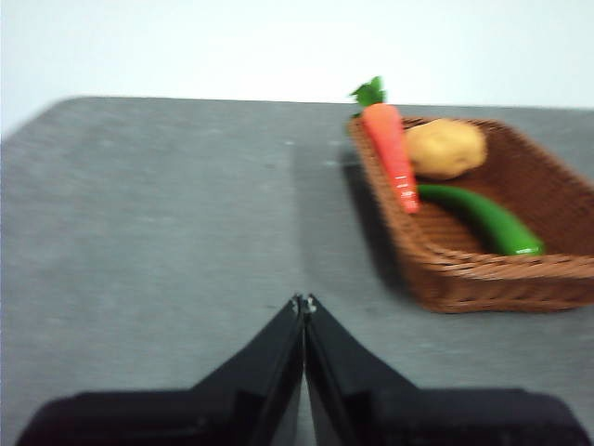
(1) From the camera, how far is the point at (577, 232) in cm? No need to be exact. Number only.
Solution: 36
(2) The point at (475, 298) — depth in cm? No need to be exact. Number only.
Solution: 28
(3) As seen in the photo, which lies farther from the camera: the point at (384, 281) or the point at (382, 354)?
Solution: point at (384, 281)
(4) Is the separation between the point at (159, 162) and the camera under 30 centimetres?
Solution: no
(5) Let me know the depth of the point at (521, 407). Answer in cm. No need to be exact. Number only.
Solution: 5
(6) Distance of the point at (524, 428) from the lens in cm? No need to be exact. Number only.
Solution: 5
